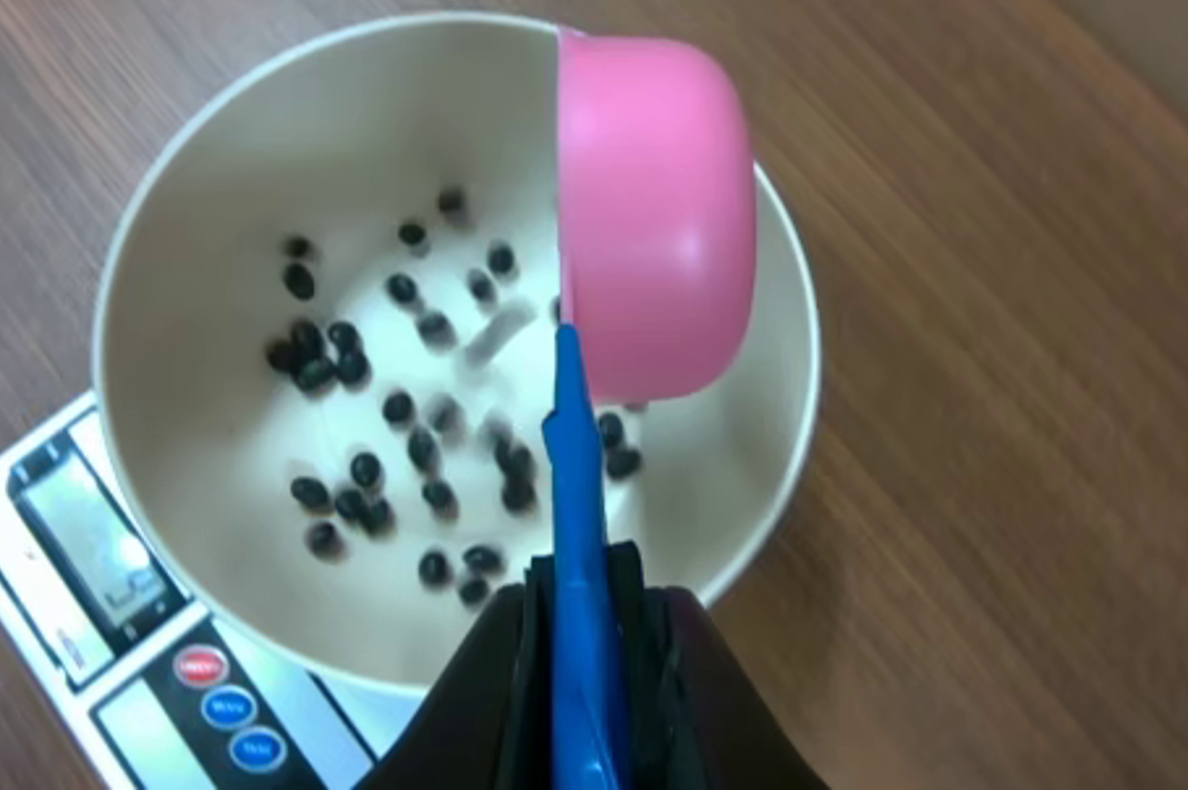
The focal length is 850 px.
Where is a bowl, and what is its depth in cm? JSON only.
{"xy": [401, 111], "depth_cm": 24.0}
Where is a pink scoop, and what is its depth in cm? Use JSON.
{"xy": [655, 153], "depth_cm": 14.0}
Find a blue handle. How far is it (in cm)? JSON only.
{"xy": [587, 676], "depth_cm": 7.7}
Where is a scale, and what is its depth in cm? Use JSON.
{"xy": [192, 712], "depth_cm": 23.9}
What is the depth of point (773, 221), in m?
0.217
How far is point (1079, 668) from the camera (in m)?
0.292
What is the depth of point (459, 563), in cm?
23.9
